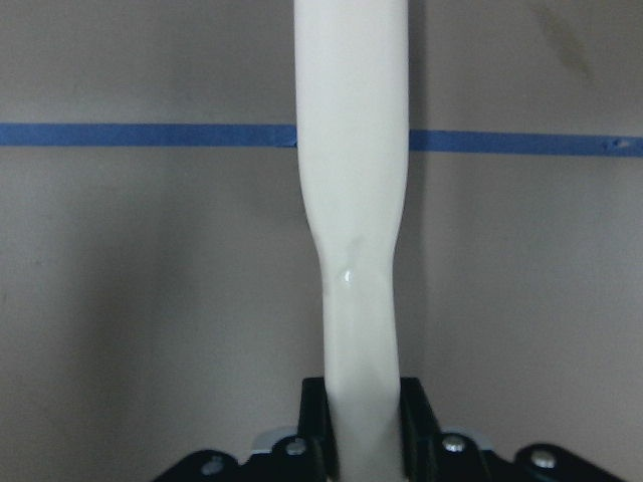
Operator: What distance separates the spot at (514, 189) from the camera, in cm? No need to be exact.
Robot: 23 cm
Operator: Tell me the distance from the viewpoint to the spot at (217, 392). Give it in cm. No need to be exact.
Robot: 23 cm
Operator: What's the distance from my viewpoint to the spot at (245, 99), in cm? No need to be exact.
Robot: 21 cm
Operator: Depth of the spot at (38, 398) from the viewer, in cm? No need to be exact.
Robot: 22 cm
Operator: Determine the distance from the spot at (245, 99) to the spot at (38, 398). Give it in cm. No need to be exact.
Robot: 17 cm
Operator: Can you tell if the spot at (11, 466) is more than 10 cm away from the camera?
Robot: Yes
